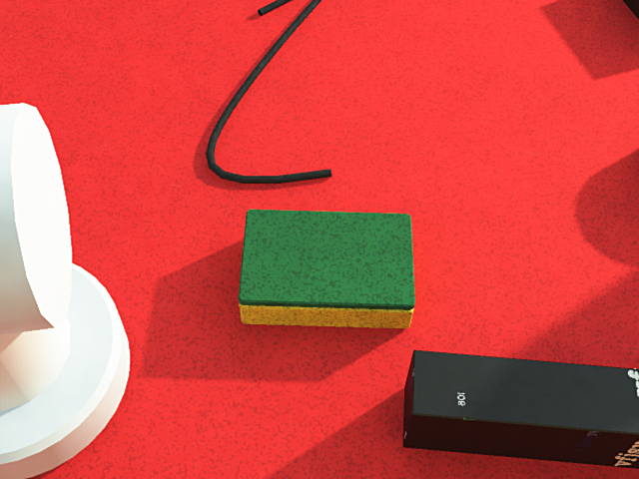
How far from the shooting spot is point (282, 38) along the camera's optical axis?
64.8 cm

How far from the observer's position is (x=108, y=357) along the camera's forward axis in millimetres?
456

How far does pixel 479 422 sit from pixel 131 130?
0.33m

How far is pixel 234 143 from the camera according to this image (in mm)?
593

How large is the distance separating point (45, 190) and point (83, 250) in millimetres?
170

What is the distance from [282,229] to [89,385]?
0.493 ft

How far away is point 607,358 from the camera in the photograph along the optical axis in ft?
1.64

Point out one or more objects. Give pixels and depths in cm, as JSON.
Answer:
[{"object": "sponge", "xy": [326, 268], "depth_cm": 49.7}]

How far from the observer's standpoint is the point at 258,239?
508 millimetres

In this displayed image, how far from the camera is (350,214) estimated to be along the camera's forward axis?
521 millimetres

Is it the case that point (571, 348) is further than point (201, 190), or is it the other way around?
point (201, 190)

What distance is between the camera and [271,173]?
1.895 feet

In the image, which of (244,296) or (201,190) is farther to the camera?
(201,190)

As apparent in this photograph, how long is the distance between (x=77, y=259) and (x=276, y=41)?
0.802 feet

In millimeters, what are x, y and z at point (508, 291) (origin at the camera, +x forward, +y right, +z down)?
(525, 122, 34)

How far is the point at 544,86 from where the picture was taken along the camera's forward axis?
63.0 cm

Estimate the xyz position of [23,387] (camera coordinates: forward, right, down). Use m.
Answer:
(0.428, -0.156, 0.078)
